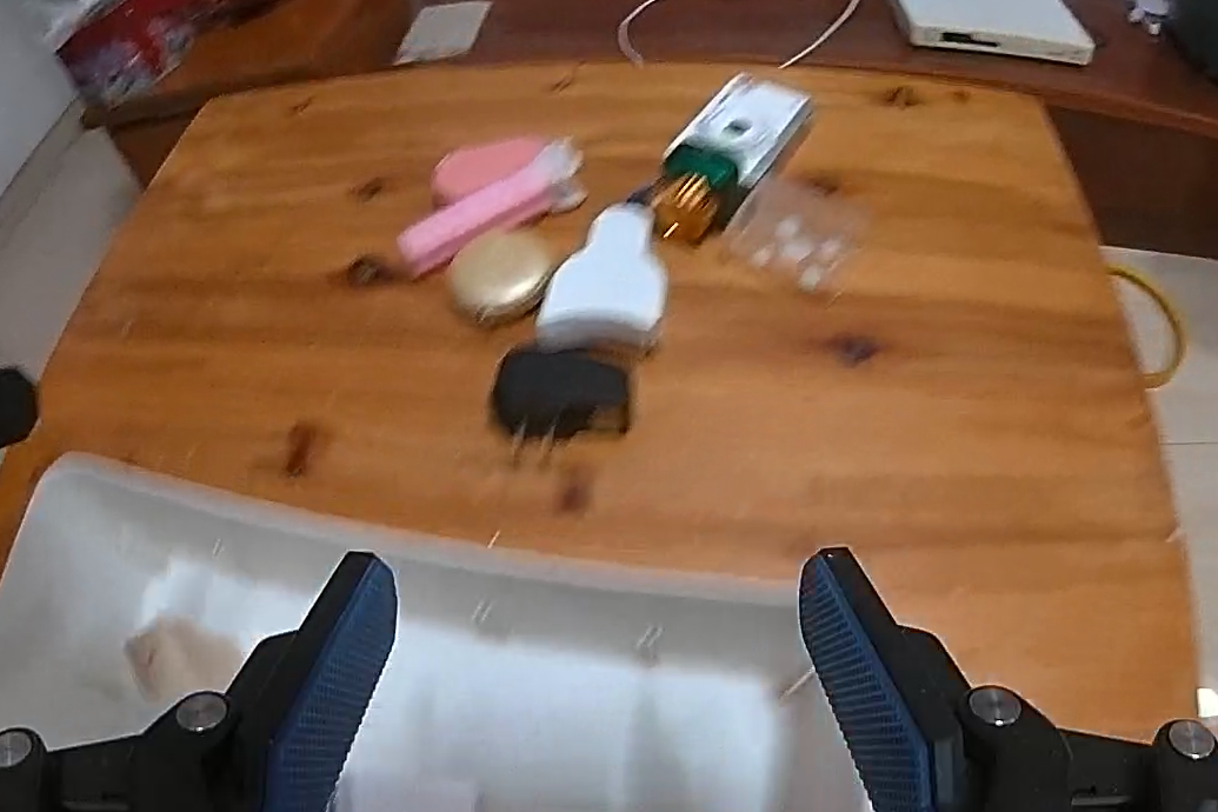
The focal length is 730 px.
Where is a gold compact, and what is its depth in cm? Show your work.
Position in the image: (503, 274)
Opposite edges: (454, 306), (549, 247)
Span in pixels = √((549 − 454)² + (306 − 247)²) = 112 px
Physical span ≈ 5.6 cm
Depth = focal length × physical span ÷ span in pixels = 730 × 5.6 ÷ 112 = 36.5 cm
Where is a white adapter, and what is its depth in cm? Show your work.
Position in the image: (609, 278)
Opposite edges: (553, 273), (667, 278)
Span in pixels = √((667 − 553)² + (278 − 273)²) = 114 px
Physical span ≈ 5.4 cm
Depth = focal length × physical span ÷ span in pixels = 730 × 5.4 ÷ 114 = 34.6 cm
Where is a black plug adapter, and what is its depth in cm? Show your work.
Position in the image: (561, 401)
Opposite edges: (488, 395), (633, 395)
Span in pixels = 633 − 488 = 145 px
Physical span ≈ 6.1 cm
Depth = focal length × physical span ÷ span in pixels = 730 × 6.1 ÷ 145 = 30.7 cm
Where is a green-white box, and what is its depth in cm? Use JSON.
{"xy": [732, 148], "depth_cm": 38.0}
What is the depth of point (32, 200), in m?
1.686
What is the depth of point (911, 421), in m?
0.305
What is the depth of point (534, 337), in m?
0.351
